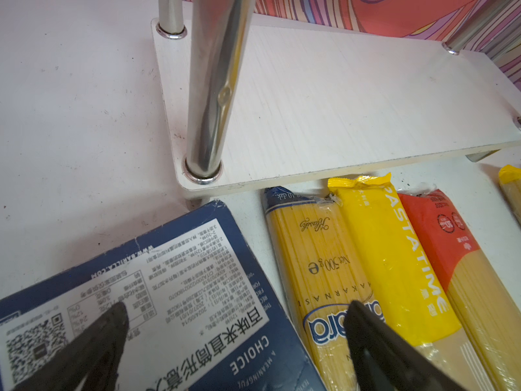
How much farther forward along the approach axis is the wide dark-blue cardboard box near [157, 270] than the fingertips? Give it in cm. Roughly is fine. 3cm
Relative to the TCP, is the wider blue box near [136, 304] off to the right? no
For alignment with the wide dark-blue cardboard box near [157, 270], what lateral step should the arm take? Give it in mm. left 44mm
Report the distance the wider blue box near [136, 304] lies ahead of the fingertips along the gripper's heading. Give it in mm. 15mm
